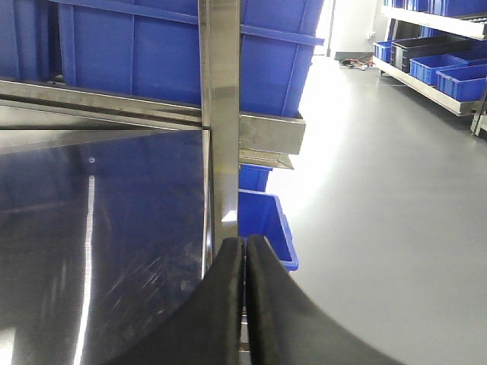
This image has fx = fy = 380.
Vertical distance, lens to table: 8.7 inches
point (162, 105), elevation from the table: 1.3 inches
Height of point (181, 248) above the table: 0.0 inches
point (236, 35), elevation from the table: 6.2 inches
